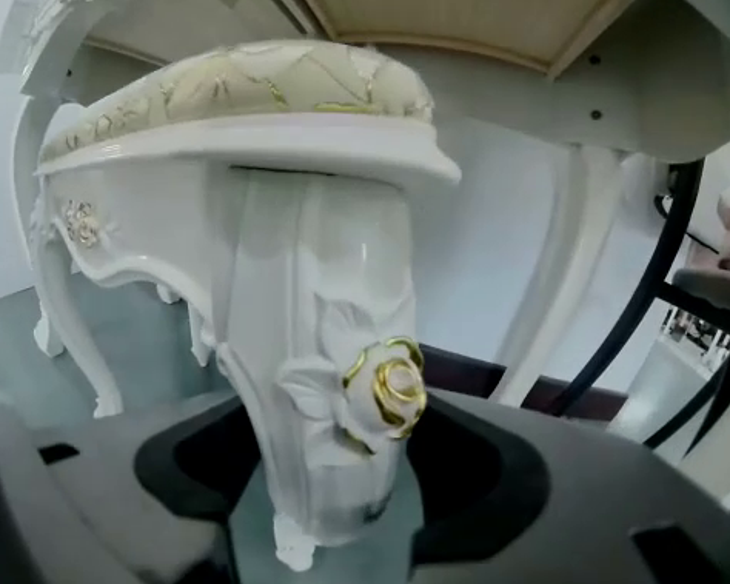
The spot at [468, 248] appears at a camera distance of 437mm.
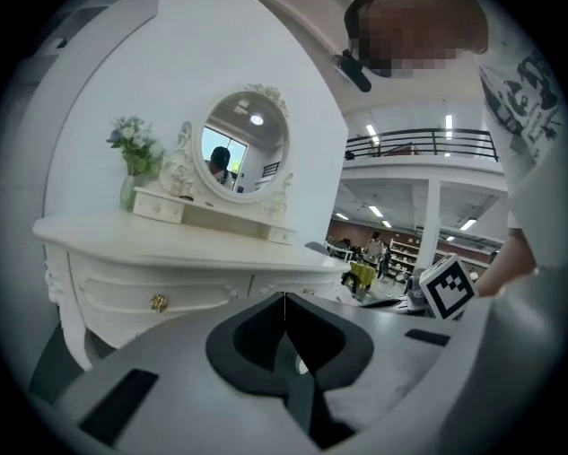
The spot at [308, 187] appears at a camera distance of 885mm.
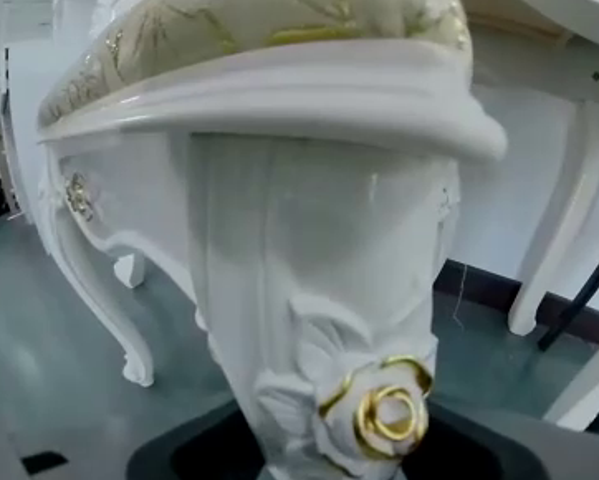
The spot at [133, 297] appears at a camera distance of 557mm.
